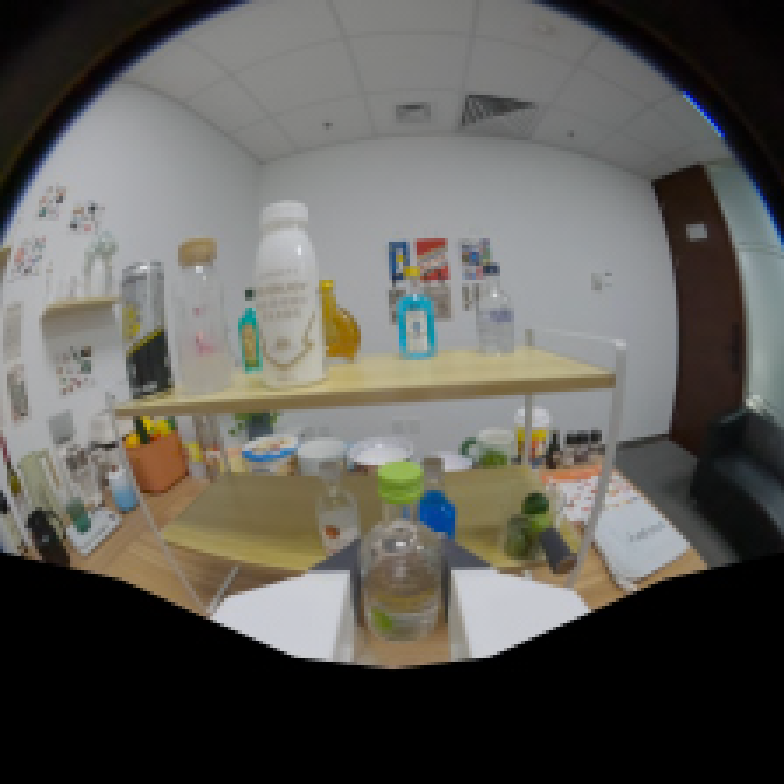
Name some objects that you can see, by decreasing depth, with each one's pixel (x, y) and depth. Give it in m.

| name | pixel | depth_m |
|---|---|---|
| orange basket | [159, 463] | 0.627 |
| small green bottle | [250, 348] | 0.325 |
| amber glass bottle | [337, 323] | 0.318 |
| light blue liquor bottle | [414, 320] | 0.297 |
| white plastic bottle | [495, 316] | 0.292 |
| dark blue bottle | [435, 509] | 0.239 |
| black beverage can | [145, 344] | 0.221 |
| white plastic bottle | [288, 302] | 0.201 |

